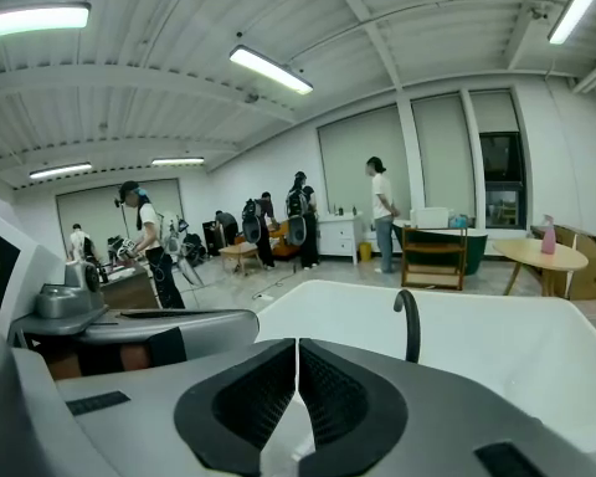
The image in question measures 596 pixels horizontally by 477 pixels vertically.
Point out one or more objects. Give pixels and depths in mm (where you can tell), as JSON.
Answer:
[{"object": "spout", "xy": [414, 329], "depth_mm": 258}, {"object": "wooden table", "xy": [540, 256]}]

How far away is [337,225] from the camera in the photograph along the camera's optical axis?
9.293 feet

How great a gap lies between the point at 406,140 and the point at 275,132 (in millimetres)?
2427

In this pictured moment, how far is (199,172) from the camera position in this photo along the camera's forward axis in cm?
460.3

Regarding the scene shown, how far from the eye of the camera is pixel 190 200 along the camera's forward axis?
14.704ft

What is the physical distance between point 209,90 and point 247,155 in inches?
96.58

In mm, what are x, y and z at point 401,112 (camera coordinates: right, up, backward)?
(1549, 1925, -2326)

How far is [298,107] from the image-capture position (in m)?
2.923

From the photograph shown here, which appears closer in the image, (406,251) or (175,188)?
(406,251)

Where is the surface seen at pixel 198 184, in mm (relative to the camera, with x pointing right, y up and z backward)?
(-2649, 1442, -4590)

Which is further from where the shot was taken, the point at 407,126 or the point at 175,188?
the point at 175,188

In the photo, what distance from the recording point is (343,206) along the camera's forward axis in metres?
3.291

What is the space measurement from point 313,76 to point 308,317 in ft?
9.390

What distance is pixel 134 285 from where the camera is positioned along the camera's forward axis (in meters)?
1.237

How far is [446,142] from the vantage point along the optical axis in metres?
2.120

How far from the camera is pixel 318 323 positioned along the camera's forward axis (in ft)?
3.390

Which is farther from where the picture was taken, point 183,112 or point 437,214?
point 183,112

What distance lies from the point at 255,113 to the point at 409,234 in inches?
121.95
